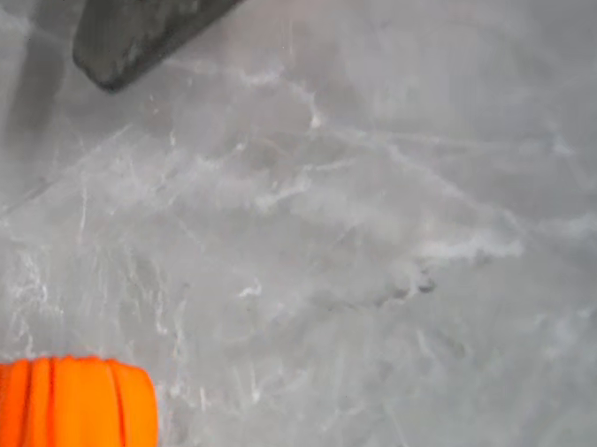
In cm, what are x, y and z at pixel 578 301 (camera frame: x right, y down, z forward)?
(6.0, 1.8, 17.2)

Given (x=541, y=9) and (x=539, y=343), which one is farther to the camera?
(x=541, y=9)

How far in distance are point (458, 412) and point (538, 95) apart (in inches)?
3.57

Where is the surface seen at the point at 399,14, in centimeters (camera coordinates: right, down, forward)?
(2.5, -5.8, 20.6)

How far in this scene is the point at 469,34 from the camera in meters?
0.207

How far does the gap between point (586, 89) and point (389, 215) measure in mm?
68

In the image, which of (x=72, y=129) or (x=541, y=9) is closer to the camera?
(x=72, y=129)

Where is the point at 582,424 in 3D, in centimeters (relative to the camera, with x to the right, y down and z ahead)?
(5.7, 4.2, 15.7)

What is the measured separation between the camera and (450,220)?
0.175m

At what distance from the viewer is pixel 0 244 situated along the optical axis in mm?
141

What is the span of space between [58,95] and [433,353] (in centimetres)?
11.8

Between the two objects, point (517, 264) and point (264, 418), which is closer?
point (264, 418)

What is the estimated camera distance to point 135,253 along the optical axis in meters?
0.149

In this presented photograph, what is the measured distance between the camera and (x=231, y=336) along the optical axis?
146mm

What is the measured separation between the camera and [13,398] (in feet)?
0.242

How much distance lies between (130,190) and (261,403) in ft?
0.204

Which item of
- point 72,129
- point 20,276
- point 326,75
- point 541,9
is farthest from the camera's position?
point 541,9

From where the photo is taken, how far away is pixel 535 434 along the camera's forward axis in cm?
15.3

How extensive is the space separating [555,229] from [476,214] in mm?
18

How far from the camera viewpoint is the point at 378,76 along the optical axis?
0.633 ft

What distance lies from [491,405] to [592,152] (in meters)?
0.074

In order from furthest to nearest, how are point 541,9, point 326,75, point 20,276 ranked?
point 541,9 > point 326,75 > point 20,276

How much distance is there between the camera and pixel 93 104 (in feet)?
0.551
